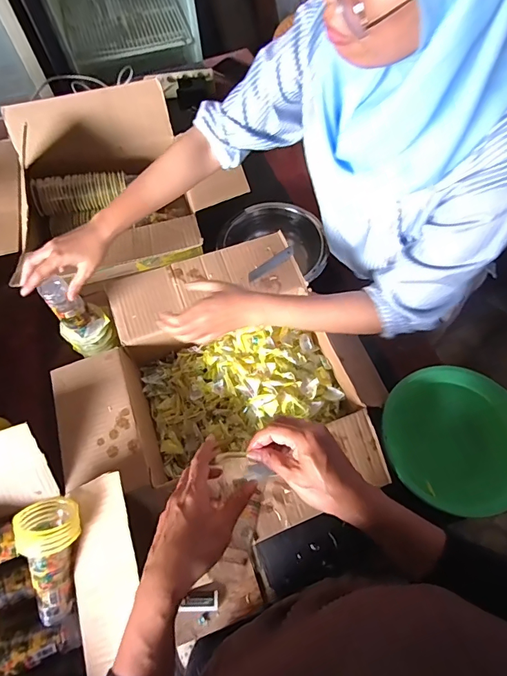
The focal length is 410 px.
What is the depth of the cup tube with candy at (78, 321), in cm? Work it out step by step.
Opposite edges: (55, 275), (97, 354)
Real span: about 14.8 cm
Span in pixels = sqrt((97 - 55)^2 + (354 - 275)^2) = 89 px
Depth = focal length * real span / span in pixels = 410 * 14.8 / 89 = 68.2 cm
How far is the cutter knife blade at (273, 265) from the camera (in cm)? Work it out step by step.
Opposite edges: (248, 280), (293, 250)
Real span: about 9.8 cm
Span in pixels = sqrt((293 - 248)^2 + (280 - 250)^2) = 54 px
Depth = focal length * real span / span in pixels = 410 * 9.8 / 54 = 74.4 cm
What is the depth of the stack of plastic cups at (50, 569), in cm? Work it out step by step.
Opposite edges: (41, 501), (59, 624)
Real span: about 16.0 cm
Span in pixels = sqrt((59 - 41)^2 + (624 - 501)^2) = 124 px
Depth = focal length * real span / span in pixels = 410 * 16.0 / 124 = 52.9 cm
